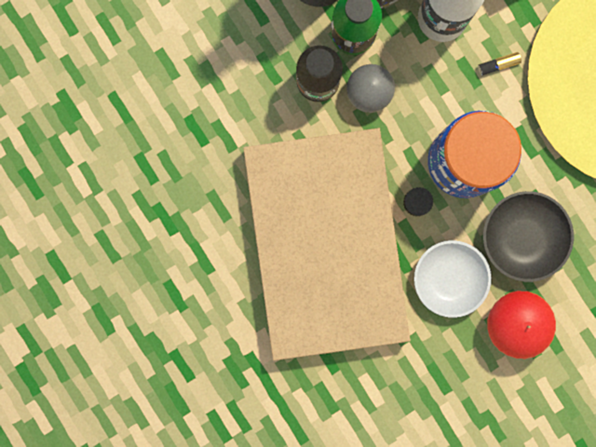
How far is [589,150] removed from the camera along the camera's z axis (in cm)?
135.8

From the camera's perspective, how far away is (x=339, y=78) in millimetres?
1287

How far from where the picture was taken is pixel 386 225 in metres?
1.331

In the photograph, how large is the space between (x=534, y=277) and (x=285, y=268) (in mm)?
292

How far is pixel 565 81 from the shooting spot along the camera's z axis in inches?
53.80

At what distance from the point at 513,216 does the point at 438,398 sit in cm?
23.4

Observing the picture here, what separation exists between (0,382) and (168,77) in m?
0.414

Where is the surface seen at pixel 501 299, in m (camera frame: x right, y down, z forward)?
(0.235, 0.088, 1.321)

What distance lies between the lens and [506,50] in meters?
1.374

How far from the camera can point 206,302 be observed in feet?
4.476

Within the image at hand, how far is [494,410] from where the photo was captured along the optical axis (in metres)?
1.359

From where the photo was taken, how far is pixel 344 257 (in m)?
1.329

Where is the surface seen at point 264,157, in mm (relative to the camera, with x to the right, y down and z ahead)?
(-39, -76, 1334)

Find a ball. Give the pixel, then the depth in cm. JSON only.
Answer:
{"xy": [371, 88], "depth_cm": 131.6}

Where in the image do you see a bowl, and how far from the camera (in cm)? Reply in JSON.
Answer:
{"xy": [528, 236], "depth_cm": 136.2}

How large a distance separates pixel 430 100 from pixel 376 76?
9.0cm
